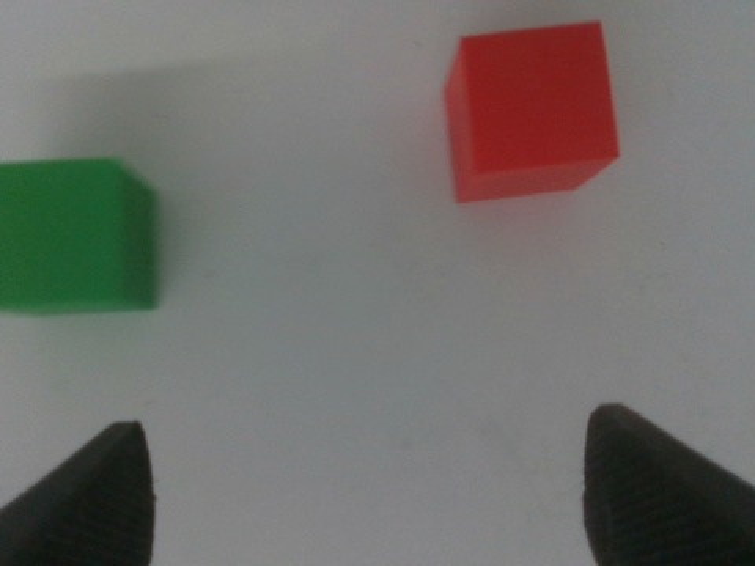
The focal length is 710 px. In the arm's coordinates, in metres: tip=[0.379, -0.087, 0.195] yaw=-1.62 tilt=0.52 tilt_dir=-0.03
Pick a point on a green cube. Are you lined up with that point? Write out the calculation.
Green cube: at (63, 258)
Where the gripper would land: (377, 415)
Gap right in the image ≈ -0.104 m
Gap up in the image ≈ 0.059 m
Image right, in the arm's axes = (cos(yaw), sin(yaw)) = (cos(-1.62), sin(-1.62)) = (-0.049, -0.999)
Image up, in the arm's axes = (-sin(yaw), cos(yaw)) = (0.999, -0.049)
Move = gap right × image right + gap up × image up = -0.104 × (-0.049, -0.999) + 0.059 × (0.999, -0.049) = (0.064, 0.101) m
Target = tip + move = (0.379, -0.087) + (0.064, 0.101) = (0.443, 0.014) m
Length of the move = √(0.064² + 0.101²) = 0.120 m
Lined up (within 0.02 m)? 0.120 ≥ 0.02, so no
